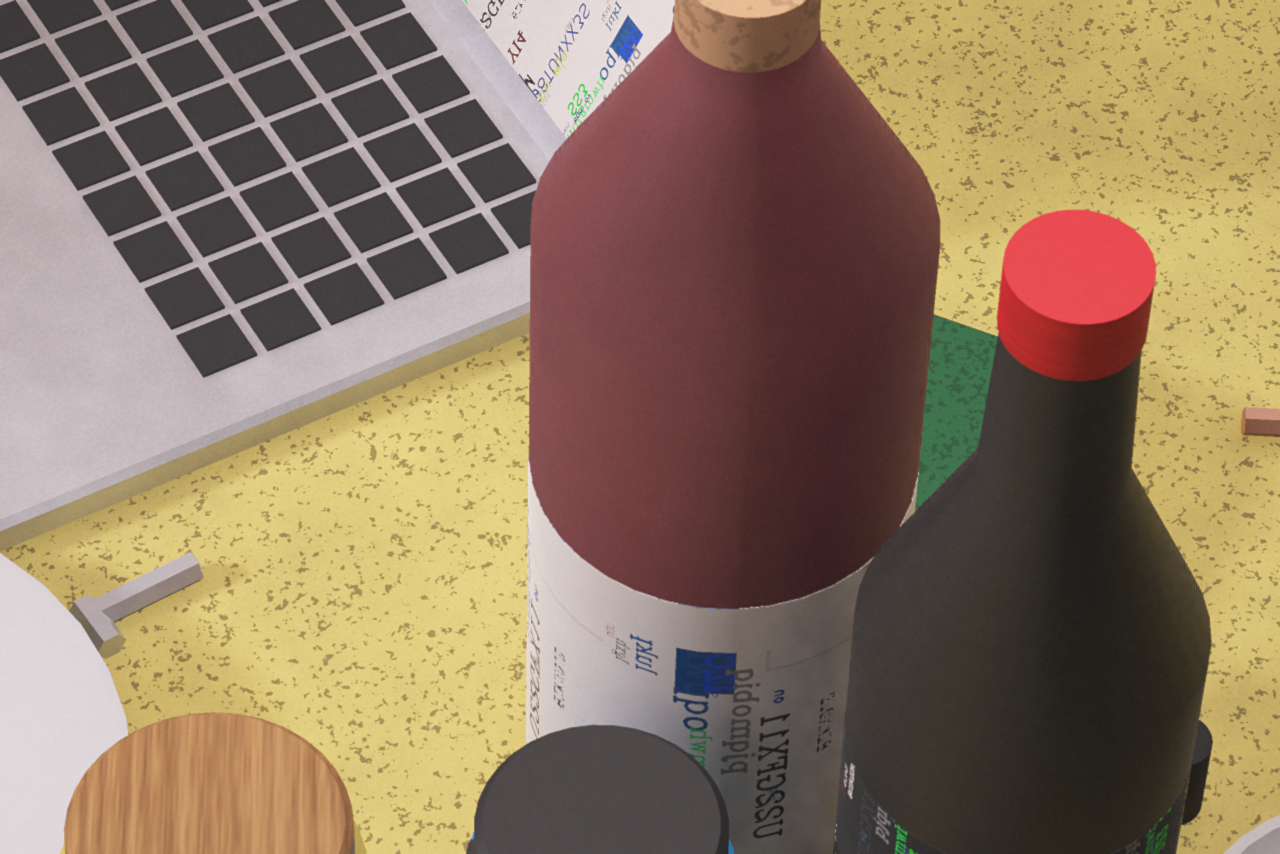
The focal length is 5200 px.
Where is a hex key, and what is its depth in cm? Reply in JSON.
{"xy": [132, 601], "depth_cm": 133.0}
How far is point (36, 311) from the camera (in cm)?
138.4
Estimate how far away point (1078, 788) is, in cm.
108.6
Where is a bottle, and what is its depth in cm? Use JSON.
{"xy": [1034, 597], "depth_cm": 106.1}
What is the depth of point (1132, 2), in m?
1.48
